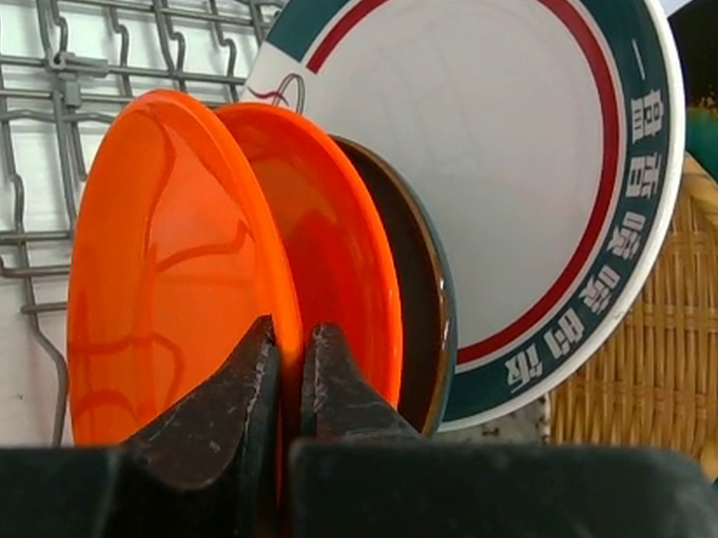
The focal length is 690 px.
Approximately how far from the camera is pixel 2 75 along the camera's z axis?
29.4cm

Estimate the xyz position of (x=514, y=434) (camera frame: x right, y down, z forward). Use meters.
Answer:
(0.056, 0.060, 0.251)

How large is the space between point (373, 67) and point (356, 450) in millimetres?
273

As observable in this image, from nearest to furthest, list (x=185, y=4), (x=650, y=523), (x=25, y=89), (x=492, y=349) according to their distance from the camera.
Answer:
(x=650, y=523), (x=492, y=349), (x=25, y=89), (x=185, y=4)

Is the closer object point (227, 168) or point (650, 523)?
point (650, 523)

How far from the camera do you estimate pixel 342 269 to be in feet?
0.64

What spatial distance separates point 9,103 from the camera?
0.29m

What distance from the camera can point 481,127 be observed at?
256mm

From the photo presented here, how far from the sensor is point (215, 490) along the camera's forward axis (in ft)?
0.19

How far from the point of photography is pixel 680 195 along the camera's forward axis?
0.24m

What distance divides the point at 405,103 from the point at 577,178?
0.08 meters

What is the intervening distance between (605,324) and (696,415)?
69 mm

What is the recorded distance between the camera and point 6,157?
28.1 centimetres

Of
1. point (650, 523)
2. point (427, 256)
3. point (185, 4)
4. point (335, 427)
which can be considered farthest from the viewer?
point (185, 4)

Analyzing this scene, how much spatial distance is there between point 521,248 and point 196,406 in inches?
6.64

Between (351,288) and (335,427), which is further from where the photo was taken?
(351,288)

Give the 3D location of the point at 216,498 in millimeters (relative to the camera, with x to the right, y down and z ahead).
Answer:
(-12, 20, 58)

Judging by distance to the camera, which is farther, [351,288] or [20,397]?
[20,397]

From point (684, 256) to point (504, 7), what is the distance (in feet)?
0.36

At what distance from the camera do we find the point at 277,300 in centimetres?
13.0

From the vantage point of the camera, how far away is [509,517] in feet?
0.11

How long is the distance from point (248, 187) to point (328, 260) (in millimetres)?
63

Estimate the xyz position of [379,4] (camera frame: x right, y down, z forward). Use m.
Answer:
(0.008, -0.111, 0.285)
